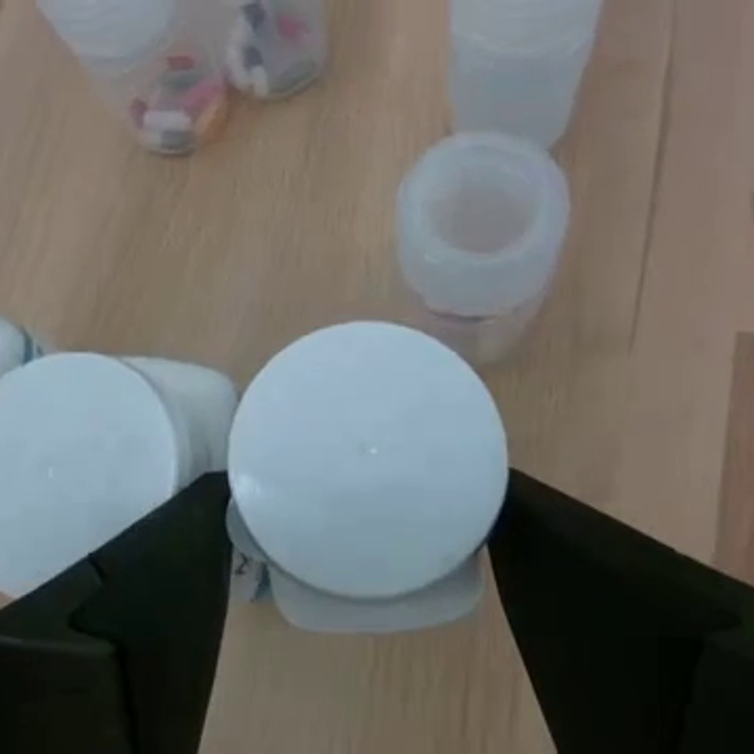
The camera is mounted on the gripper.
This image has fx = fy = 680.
The estimated width of the white bottle is 4.1 cm.
